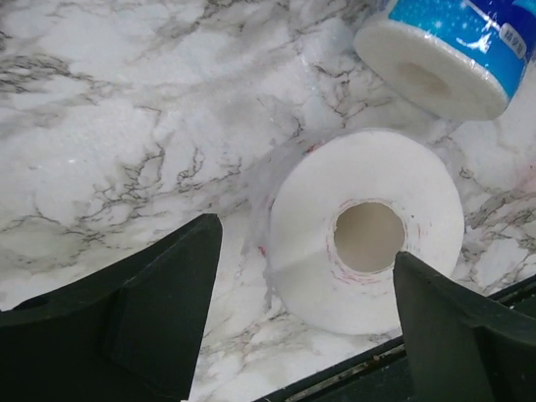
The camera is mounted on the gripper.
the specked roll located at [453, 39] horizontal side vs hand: right
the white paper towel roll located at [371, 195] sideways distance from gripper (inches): right by 1.3
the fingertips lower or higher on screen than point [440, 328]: higher
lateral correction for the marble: left
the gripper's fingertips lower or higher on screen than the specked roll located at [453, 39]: lower
